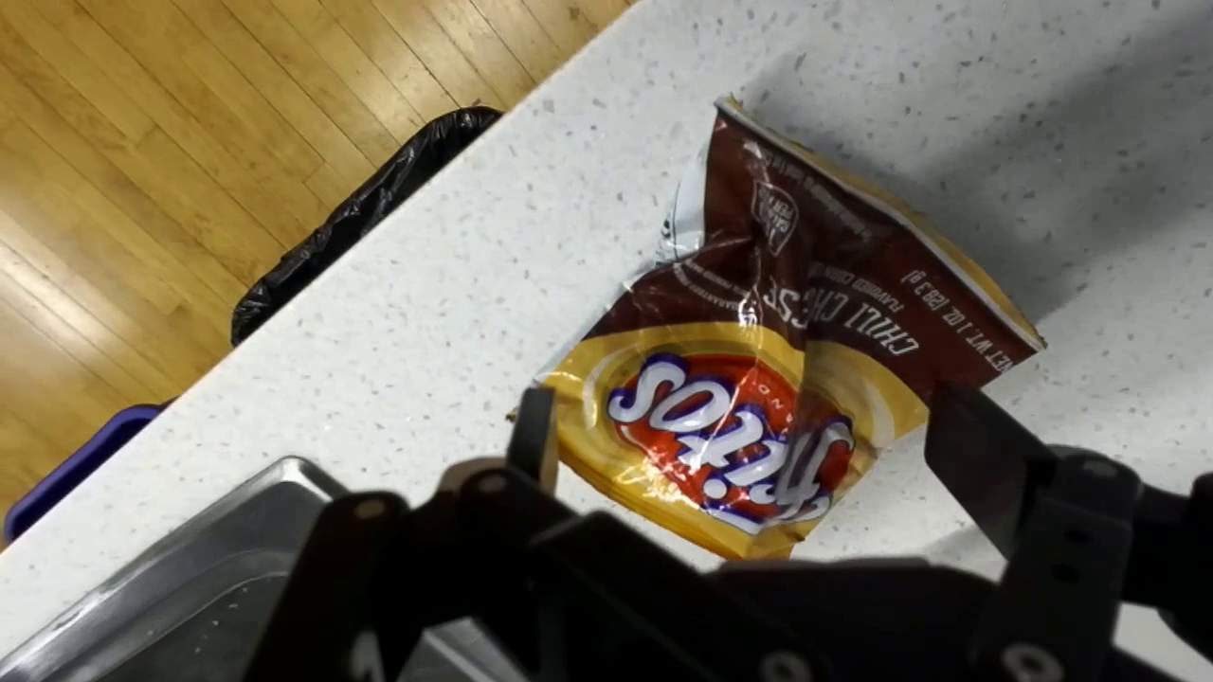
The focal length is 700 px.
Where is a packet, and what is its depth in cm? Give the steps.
Pixel: (755, 367)
Endpoints: (679, 533), (896, 199)
Size in the image = sqrt((896 - 679)**2 + (533 - 199)**2) = 398 px
True size ~ 11.8 cm
Distance = focal length * true size / size in the image = 700 * 11.8 / 398 = 20.8 cm
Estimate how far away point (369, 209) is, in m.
0.67
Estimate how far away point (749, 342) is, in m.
0.20
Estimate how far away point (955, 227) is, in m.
0.21
